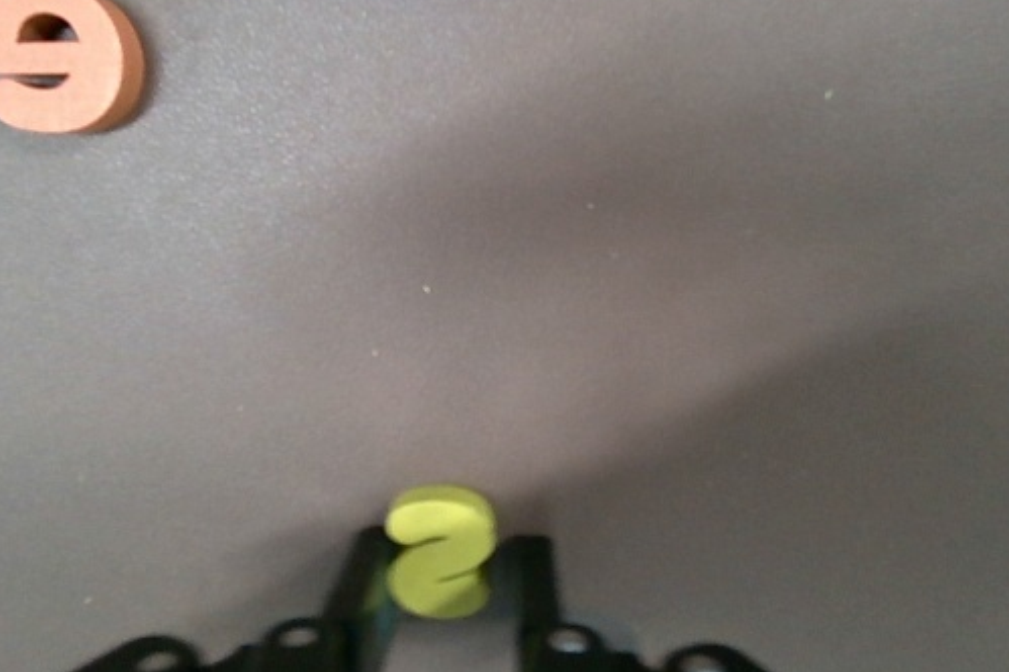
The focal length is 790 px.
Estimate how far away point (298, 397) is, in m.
0.15
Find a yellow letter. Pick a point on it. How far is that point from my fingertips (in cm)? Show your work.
Where the fingertips would meet: at (455, 581), depth: about 16.4 cm
Yellow letter: at (445, 525), depth: about 14.6 cm
Forward = object depth - fingertip depth = 14.6 - 16.4 = -1.8 cm
Right of the fingertips: about -0.1 cm
Down from the fingertips: about -1.7 cm
Straight-line distance = sqrt(forward^2 + right^2 + down^2) = sqrt((-1.8)^2 + (-0.1)^2 + (-1.7)^2) = 2.5 cm
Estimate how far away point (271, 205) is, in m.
0.15
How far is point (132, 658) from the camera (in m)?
0.11
